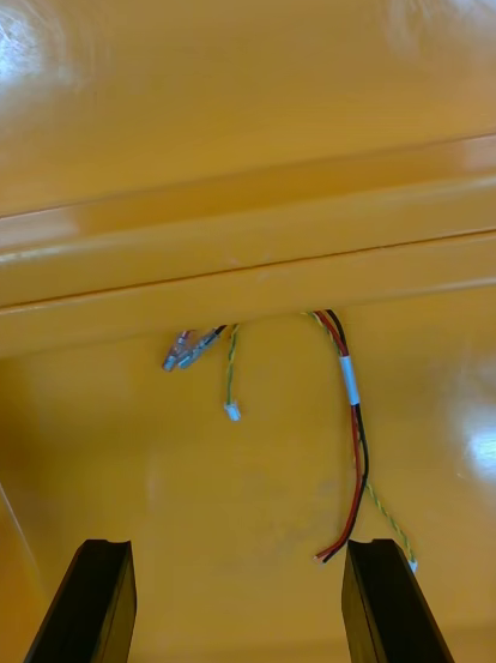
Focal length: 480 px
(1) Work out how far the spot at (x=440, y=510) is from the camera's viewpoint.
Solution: 0.240 m.
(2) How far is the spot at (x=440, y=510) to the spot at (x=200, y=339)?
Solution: 0.151 m.
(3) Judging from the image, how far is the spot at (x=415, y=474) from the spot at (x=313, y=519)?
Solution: 0.056 m.
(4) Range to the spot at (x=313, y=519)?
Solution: 0.243 m.
